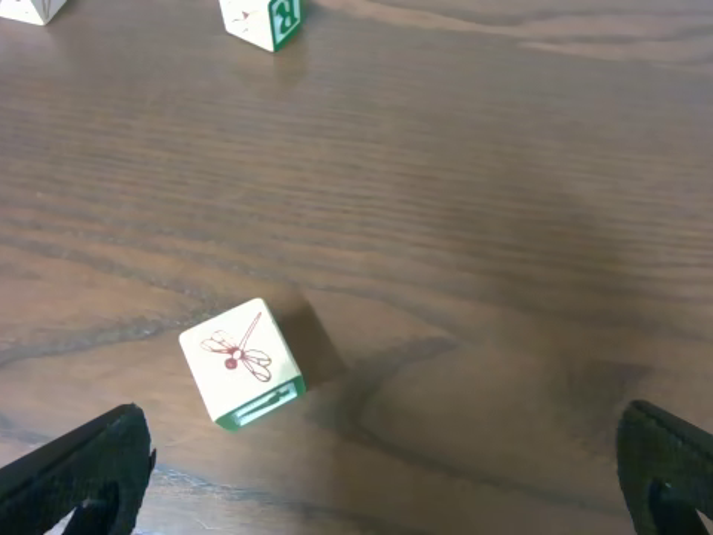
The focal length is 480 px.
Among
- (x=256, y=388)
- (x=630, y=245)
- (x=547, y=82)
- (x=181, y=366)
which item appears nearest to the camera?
(x=256, y=388)

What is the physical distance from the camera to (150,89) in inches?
9.49

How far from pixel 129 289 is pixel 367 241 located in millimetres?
98

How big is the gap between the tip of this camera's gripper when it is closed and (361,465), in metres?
0.082

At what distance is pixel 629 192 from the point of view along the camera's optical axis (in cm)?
22.5

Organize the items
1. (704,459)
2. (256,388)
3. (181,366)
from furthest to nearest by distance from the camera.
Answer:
(181,366)
(256,388)
(704,459)

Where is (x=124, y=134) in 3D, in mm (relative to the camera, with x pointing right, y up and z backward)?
(-108, 62, -228)

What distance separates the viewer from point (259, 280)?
19.8 cm

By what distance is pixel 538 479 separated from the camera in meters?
0.168

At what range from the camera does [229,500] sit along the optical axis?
0.163 meters

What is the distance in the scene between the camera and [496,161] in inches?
9.07

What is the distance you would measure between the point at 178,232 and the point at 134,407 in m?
0.125

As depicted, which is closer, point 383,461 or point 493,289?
point 383,461

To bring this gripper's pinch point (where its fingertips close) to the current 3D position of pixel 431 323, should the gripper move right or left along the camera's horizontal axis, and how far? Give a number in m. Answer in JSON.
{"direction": "right", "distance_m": 0.027}

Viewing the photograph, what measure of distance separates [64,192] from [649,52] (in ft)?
1.037

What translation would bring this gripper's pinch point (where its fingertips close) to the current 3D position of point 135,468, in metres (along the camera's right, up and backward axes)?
(-0.046, -0.004, 0.002)

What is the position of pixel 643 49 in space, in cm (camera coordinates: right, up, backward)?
(16.7, 12.7, -27.1)

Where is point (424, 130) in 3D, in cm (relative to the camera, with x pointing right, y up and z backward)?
(3.4, 6.8, -23.7)

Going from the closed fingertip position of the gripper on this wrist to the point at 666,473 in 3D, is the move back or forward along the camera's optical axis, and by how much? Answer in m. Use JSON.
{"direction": "back", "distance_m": 0.020}

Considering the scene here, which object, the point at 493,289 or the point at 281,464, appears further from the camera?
the point at 493,289

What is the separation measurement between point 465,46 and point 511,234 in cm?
12.0

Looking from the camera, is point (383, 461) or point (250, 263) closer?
point (383, 461)

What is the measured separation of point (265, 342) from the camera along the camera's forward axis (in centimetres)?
15.7

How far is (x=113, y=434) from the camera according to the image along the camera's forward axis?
0.085 metres

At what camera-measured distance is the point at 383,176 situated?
0.224 m

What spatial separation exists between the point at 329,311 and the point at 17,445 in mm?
116

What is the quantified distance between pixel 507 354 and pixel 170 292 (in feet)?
0.446
